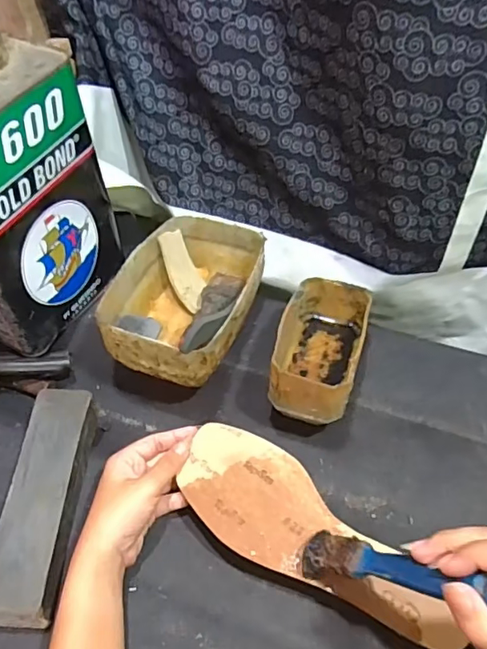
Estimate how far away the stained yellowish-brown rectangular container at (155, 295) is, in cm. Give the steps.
Opposite edges: (217, 220), (140, 372)
Real span ≈ 17.4 cm
Span in the image = √((217 - 140)² + (372 - 220)²) = 170 px
Focal length ≈ 540 px
Distance from the camera = focal length · real span / span in the image = 540 · 17.4 / 170 = 55.3 cm
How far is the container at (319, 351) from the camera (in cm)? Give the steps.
Opposite edges: (337, 280), (302, 421)
Real span ≈ 13.6 cm
Span in the image = √((337 - 302)² + (421 - 280)²) = 145 px
Distance from the camera = focal length · real span / span in the image = 540 · 13.6 / 145 = 50.6 cm
